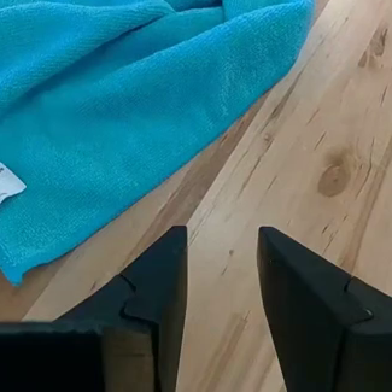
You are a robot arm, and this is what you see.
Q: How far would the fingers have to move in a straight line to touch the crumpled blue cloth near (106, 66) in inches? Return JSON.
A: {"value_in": 7.0}
